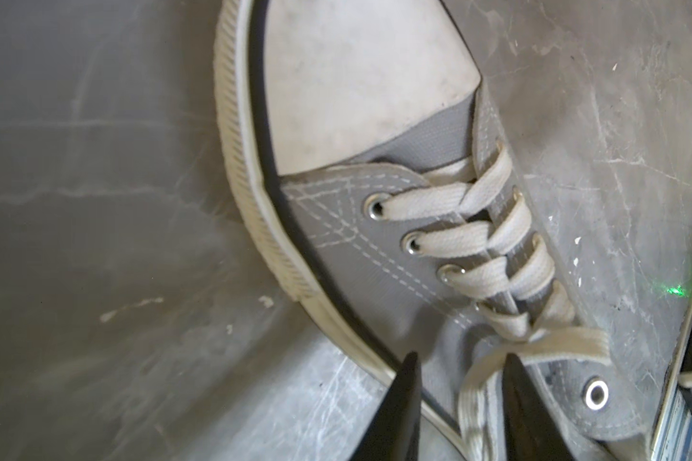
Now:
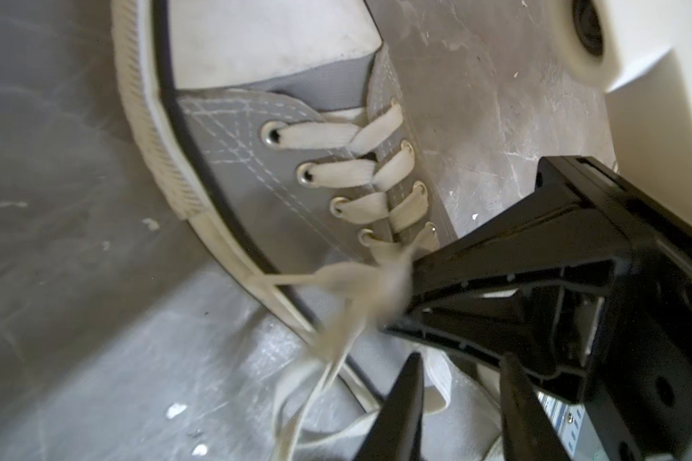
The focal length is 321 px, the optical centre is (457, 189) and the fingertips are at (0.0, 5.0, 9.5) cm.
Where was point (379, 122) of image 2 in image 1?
[490, 174]
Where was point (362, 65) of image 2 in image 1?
[463, 110]
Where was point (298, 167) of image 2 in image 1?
[404, 238]
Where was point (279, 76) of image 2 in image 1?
[379, 144]
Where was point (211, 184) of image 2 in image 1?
[319, 268]
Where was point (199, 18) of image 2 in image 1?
[295, 96]
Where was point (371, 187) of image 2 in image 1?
[487, 253]
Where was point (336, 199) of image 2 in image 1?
[446, 266]
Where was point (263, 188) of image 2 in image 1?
[369, 264]
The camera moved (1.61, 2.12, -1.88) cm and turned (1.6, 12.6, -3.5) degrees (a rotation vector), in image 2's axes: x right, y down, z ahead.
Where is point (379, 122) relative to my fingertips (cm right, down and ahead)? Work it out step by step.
In image 1: (490, 174)
Lens distortion: small
Without the rotation = (490, 174) rotated by (-1.6, -12.6, 3.5) degrees = (420, 183)
Shift in y = 183 − 122 = 61 px
Pixels from centre = 183 − 189 = -6 px
Depth = (focal length × move down − pixels from centre × move ahead) ÷ shift = (321 × 2.12 − (-6) × (-1.88)) ÷ 61 = (680.52 − 11.28) ÷ 61 = 669.24 ÷ 61 = 11.0 cm
Right of the camera = (x − centre x) × depth ÷ focal length = (379 − 457) × 11.0 ÷ 321 = -2.7 cm
Down from the camera = (y − centre y) × depth ÷ focal length = (122 − 189) × 11.0 ÷ 321 = -2.3 cm
Offset = (right, down, depth) − fingertips = (-2.7, -2.3, 11.0) − (0.0, 5.0, 9.5) = (-2.7, -7.3, 1.5) cm
Between the fingers? no
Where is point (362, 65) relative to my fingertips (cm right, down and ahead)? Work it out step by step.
In image 1: (463, 110)
Lens distortion: small
Without the rotation = (463, 110) rotated by (-1.6, -12.6, 3.5) degrees = (396, 116)
Shift in y = 116 − 65 = 51 px
Pixels from centre = 116 − 189 = -73 px
Depth = (focal length × move down − pixels from centre × move ahead) ÷ shift = (321 × 2.12 − (-73) × (-1.88)) ÷ 51 = (680.52 − 137.24) ÷ 51 = 543.28 ÷ 51 = 10.7 cm
Right of the camera ≈ -3.2 cm
Down from the camera ≈ -3.9 cm
Offset = (right, down, depth) − fingertips = (-3.2, -3.9, 10.7) − (0.0, 5.0, 9.5) = (-3.2, -8.9, 1.2) cm
Between the fingers? no
